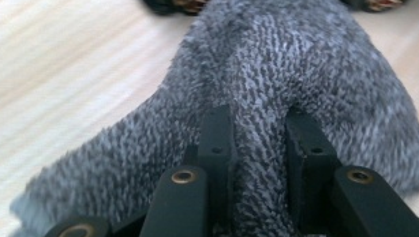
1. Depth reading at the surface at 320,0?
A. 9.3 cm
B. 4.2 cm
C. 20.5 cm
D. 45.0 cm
A
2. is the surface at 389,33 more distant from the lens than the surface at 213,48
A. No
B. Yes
B
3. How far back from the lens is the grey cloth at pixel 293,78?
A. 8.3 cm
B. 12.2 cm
A
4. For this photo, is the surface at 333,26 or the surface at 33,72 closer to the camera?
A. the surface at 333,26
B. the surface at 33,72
A
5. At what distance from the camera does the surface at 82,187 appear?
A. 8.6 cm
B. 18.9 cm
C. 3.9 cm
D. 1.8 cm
A
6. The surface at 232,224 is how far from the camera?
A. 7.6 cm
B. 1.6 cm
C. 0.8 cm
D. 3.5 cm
A
